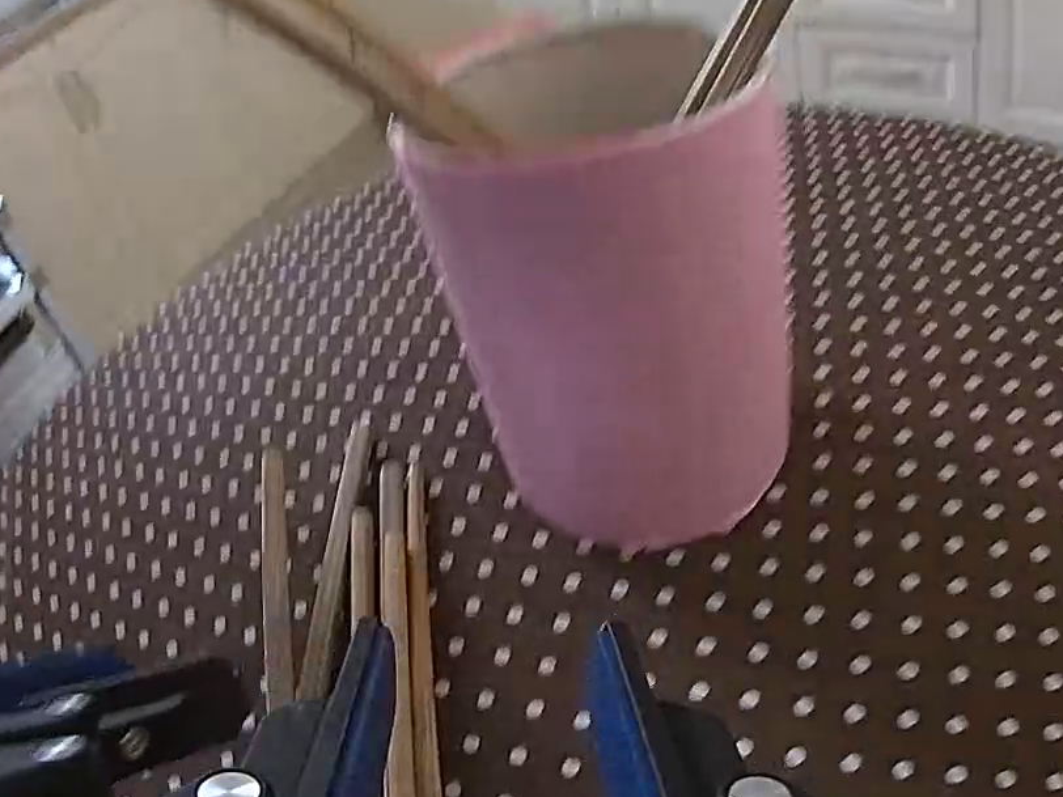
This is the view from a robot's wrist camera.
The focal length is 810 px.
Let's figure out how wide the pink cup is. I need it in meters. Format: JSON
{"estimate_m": 0.073}
